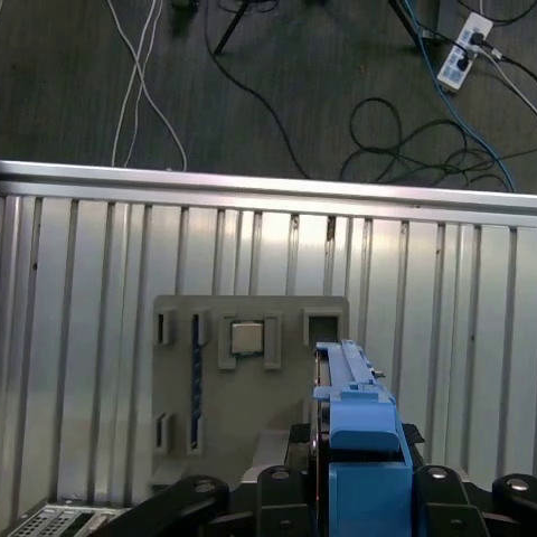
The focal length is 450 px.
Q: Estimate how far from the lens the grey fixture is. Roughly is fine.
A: around 47 centimeters
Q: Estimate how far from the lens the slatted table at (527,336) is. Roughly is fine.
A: around 48 centimeters
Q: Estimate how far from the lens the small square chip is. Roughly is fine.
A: around 46 centimeters
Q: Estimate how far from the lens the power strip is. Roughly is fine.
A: around 132 centimeters
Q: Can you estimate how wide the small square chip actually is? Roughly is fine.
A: around 3 centimeters
